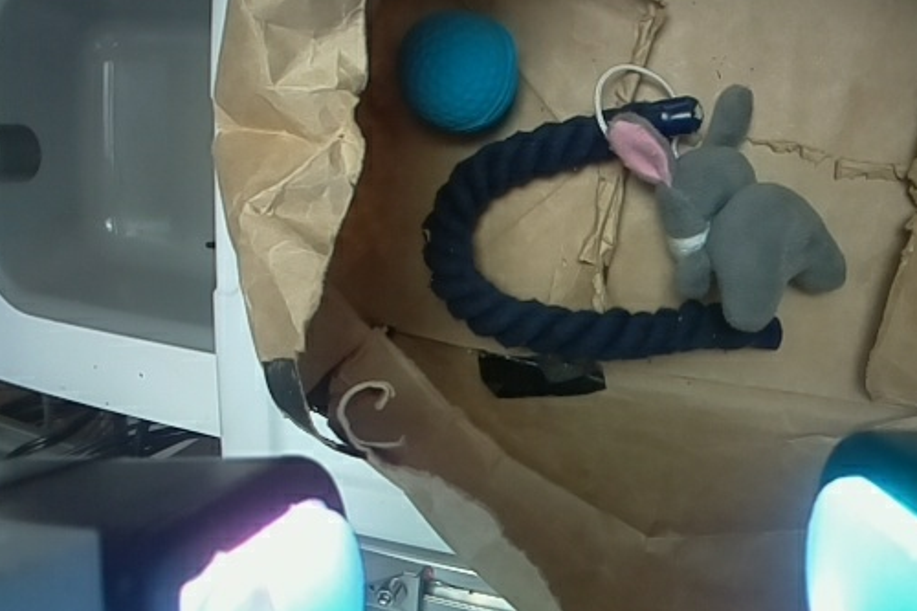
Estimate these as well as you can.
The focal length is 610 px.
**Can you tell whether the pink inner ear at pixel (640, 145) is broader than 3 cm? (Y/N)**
N.

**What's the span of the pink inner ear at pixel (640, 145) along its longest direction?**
It comes to about 0.026 m.

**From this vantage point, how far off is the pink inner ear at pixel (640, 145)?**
Looks like 0.191 m.

